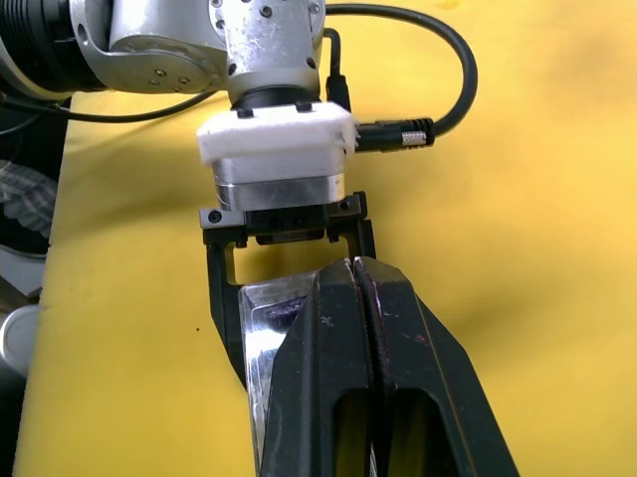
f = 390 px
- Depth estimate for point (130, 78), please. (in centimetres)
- About 20.5 cm.
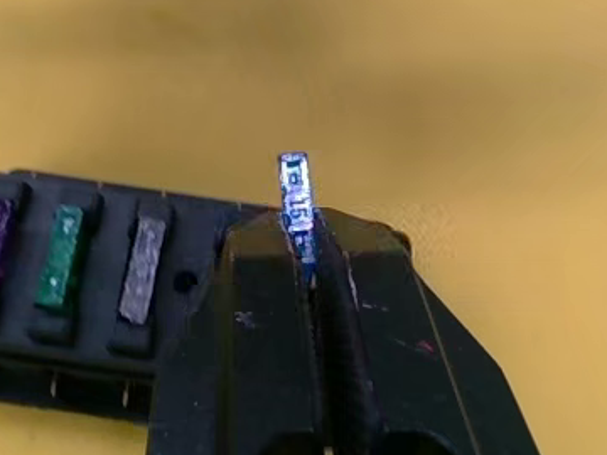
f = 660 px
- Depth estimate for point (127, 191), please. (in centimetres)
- About 14.0 cm.
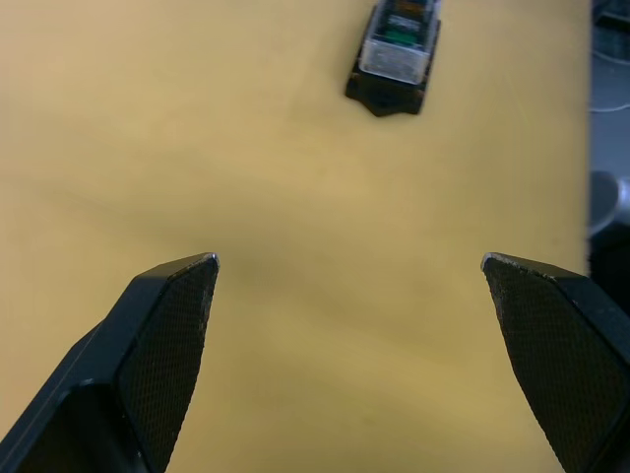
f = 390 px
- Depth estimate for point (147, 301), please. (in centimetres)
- About 6.8 cm.
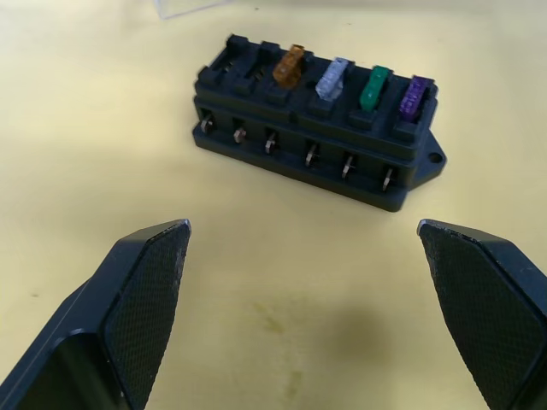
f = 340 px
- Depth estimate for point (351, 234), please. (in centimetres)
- About 12.7 cm.
